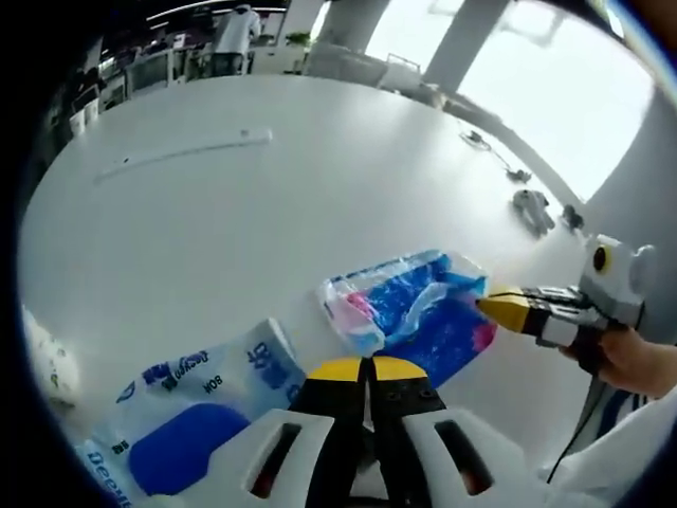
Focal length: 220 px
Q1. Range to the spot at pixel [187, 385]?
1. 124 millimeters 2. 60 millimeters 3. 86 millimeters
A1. 3

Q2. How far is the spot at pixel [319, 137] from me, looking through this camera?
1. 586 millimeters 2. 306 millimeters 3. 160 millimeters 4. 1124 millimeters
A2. 2

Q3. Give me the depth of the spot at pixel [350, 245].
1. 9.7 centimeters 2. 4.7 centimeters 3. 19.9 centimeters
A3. 3

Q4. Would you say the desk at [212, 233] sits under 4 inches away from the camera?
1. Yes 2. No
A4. 2

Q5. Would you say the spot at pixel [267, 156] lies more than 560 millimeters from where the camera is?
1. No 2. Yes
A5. 1

